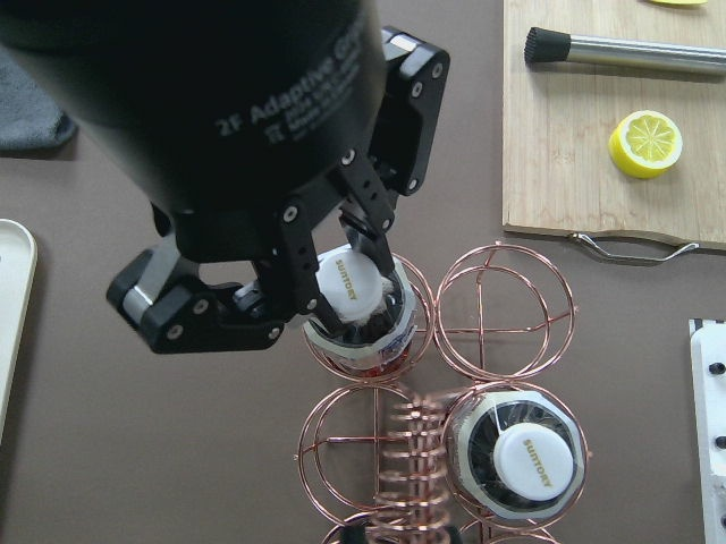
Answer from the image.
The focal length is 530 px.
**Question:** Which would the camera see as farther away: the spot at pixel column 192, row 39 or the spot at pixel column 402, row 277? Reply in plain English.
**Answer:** The spot at pixel column 402, row 277 lies farther out.

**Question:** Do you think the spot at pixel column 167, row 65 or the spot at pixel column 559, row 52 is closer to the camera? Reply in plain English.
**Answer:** The spot at pixel column 167, row 65 is nearer.

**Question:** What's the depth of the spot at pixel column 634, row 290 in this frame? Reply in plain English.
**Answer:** The depth is 47.4 centimeters.

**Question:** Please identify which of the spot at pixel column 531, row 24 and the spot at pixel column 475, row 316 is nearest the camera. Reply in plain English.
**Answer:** The spot at pixel column 475, row 316, it seems.

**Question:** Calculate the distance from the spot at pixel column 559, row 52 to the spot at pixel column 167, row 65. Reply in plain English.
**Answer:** I get 50.7 centimeters.

